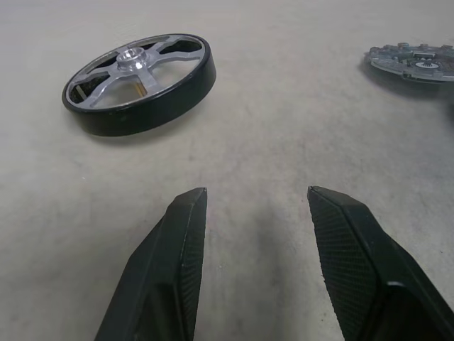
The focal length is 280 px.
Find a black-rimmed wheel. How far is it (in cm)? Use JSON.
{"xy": [122, 94], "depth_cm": 17.6}
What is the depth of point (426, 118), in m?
0.183
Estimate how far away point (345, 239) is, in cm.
7.1
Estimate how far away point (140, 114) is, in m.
0.138
